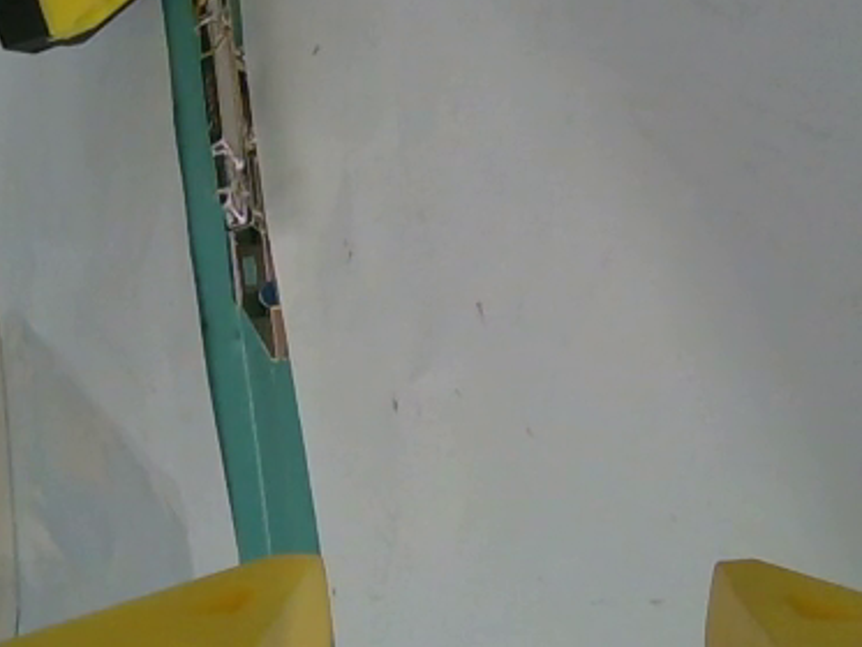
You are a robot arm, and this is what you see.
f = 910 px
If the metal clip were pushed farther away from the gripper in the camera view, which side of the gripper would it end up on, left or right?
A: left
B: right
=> A
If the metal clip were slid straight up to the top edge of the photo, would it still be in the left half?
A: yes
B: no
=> A
